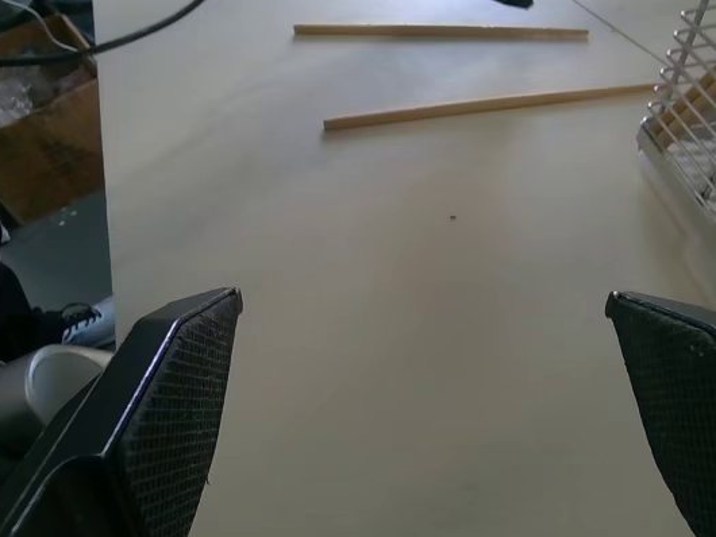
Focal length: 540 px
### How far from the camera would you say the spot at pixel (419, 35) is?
442 millimeters

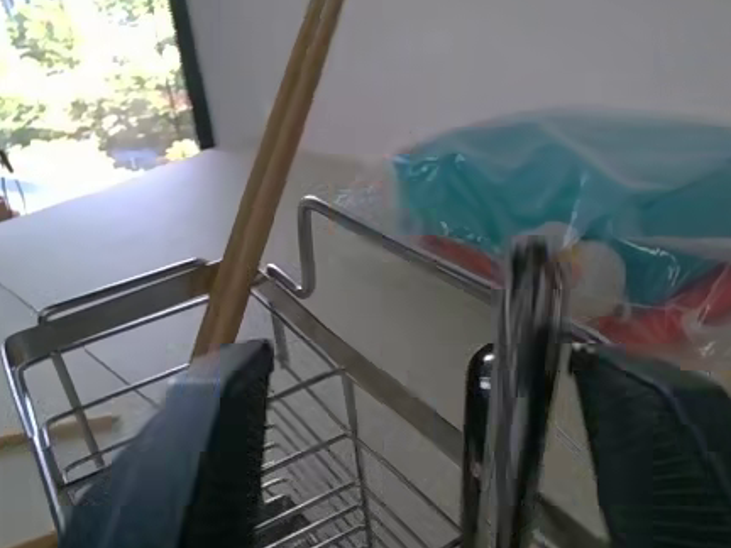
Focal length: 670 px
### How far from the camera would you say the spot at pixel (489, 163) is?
483 millimeters

